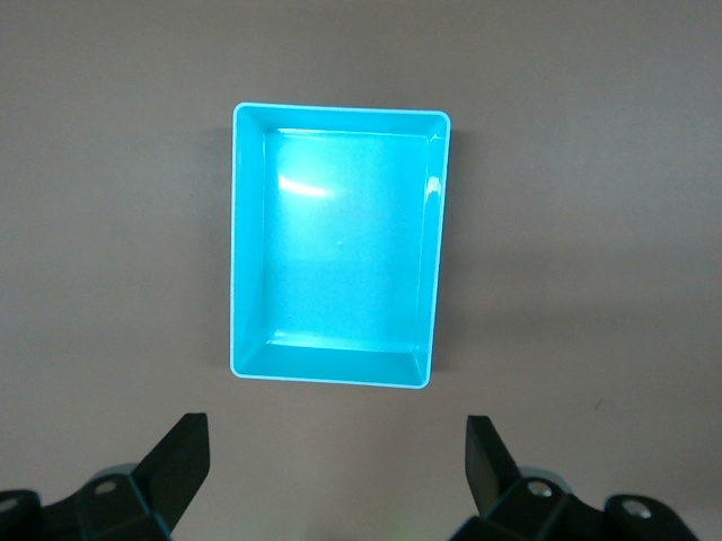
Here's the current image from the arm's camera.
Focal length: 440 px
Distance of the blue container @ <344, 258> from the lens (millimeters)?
Depth: 605 mm.
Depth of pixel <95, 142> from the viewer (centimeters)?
Pixel <95, 142> sits about 59 cm away.
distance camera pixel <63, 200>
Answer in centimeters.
The depth is 60 cm.
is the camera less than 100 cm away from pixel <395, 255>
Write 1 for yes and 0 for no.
1
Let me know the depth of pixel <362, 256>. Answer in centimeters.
About 60 cm from the camera.
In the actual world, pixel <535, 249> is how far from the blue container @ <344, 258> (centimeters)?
About 26 cm, straight-line.
